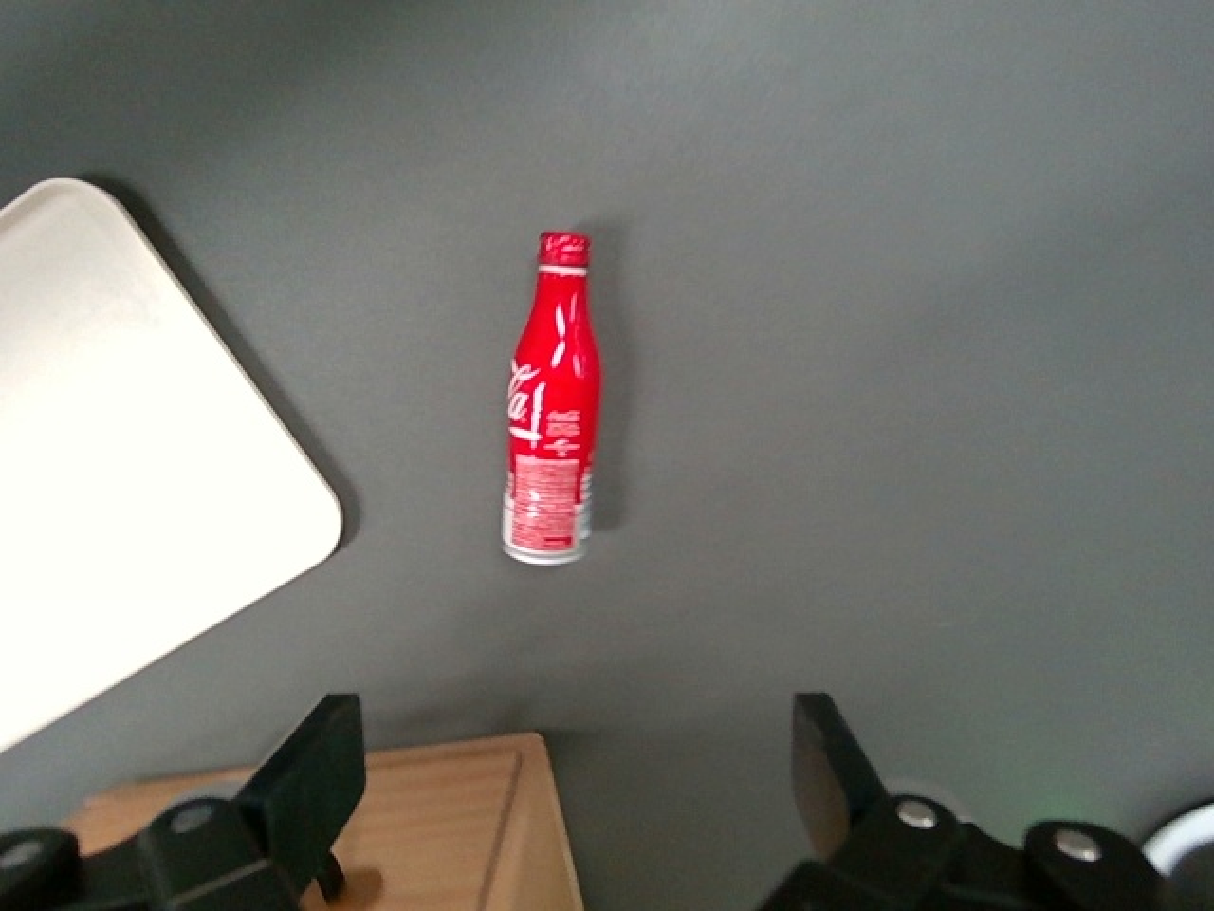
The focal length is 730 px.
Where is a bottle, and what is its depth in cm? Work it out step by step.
Position in the image: (547, 410)
Edges: (539, 565), (568, 232)
Apparent size = sqrt((568 - 539)^2 + (565 - 232)^2) = 334 px
True size ≈ 18.6 cm
Depth = focal length * true size / apparent size = 730 * 18.6 / 334 = 40.7 cm
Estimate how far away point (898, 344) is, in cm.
43.8
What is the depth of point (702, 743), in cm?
51.3
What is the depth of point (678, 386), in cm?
44.6
